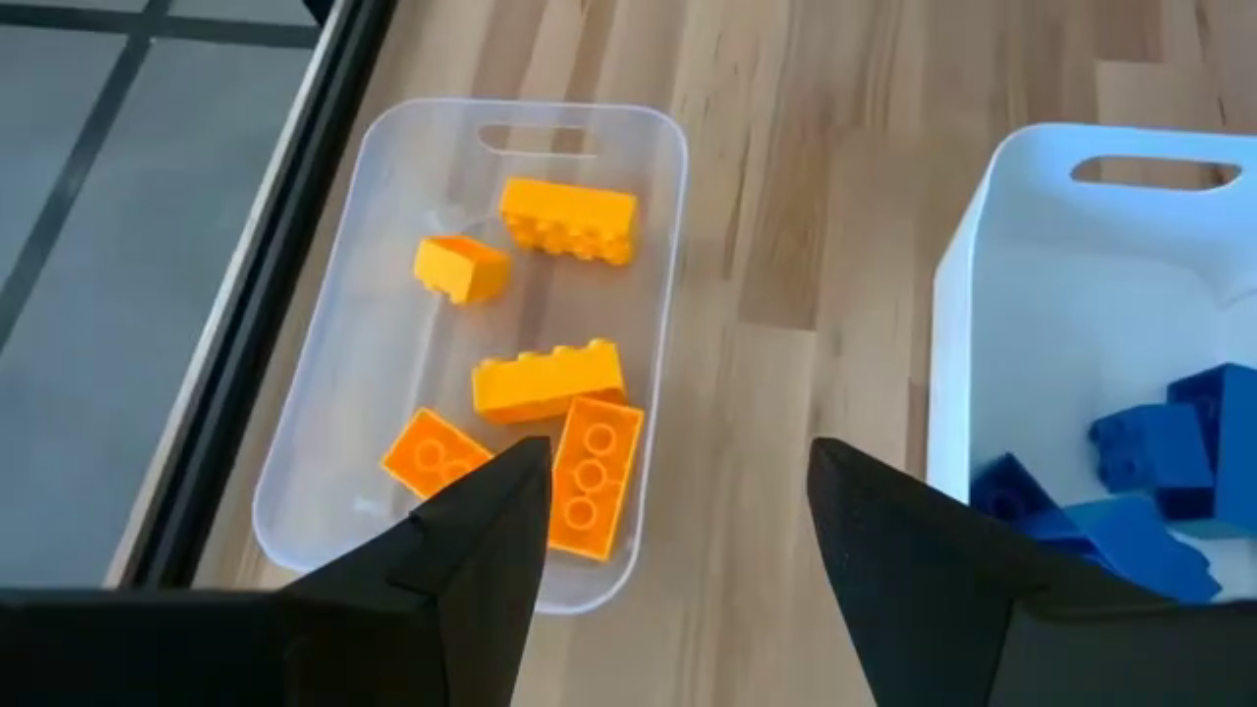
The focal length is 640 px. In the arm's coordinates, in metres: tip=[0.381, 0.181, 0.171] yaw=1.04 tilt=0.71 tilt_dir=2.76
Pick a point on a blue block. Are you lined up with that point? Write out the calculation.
Blue block: at (1149, 442)
Where the gripper would land if it went straight down: (711, 544)
Error right in the picture ≈ 0.169 m
Error up in the picture ≈ 0.033 m
Picture right, in the arm's axes = (cos(yaw), sin(yaw)) = (cos(1.04), sin(1.04)) = (0.506, 0.862)
Picture up, in the arm's axes = (-sin(yaw), cos(yaw)) = (-0.862, 0.506)
Move = error right × picture right + error up × picture up = 0.169 × (0.506, 0.862) + 0.033 × (-0.862, 0.506) = (0.057, 0.162) m
Goal = tip + move = (0.381, 0.181) + (0.057, 0.162) = (0.438, 0.343) m
Length of the move = √(0.057² + 0.162²) = 0.172 m
Lined up (within 0.02 m)? 0.172 ≥ 0.02, so no
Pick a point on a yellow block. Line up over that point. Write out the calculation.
Yellow block: at (525, 389)
Where the gripper would land if it went straight down: (711, 544)
Error right in the picture ≈ -0.077 m
Error up in the picture ≈ 0.064 m
Picture right, in the arm's axes = (cos(yaw), sin(yaw)) = (cos(1.04), sin(1.04)) = (0.506, 0.862)
Picture up, in the arm's axes = (-sin(yaw), cos(yaw)) = (-0.862, 0.506)
Move = error right × picture right + error up × picture up = -0.077 × (0.506, 0.862) + 0.064 × (-0.862, 0.506) = (-0.094, -0.034) m
Goal = tip + move = (0.381, 0.181) + (-0.094, -0.034) = (0.287, 0.147) m
Length of the move = √((-0.094)² + (-0.034)²) = 0.100 m
Already lined up (within 0.02 m)? 0.100 ≥ 0.02, so no
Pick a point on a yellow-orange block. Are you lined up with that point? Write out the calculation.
Yellow-orange block: at (560, 217)
Where the gripper would land if it went straight down: (711, 544)
Error right in the picture ≈ -0.064 m
Error up in the picture ≈ 0.149 m
Picture right, in the arm's axes = (cos(yaw), sin(yaw)) = (cos(1.04), sin(1.04)) = (0.506, 0.862)
Picture up, in the arm's axes = (-sin(yaw), cos(yaw)) = (-0.862, 0.506)
Move = error right × picture right + error up × picture up = -0.064 × (0.506, 0.862) + 0.149 × (-0.862, 0.506) = (-0.161, 0.020) m
Goal = tip + move = (0.381, 0.181) + (-0.161, 0.020) = (0.220, 0.201) m
Length of the move = √((-0.161)² + 0.020²) = 0.162 m
Lined up (within 0.02 m)? 0.162 ≥ 0.02, so no
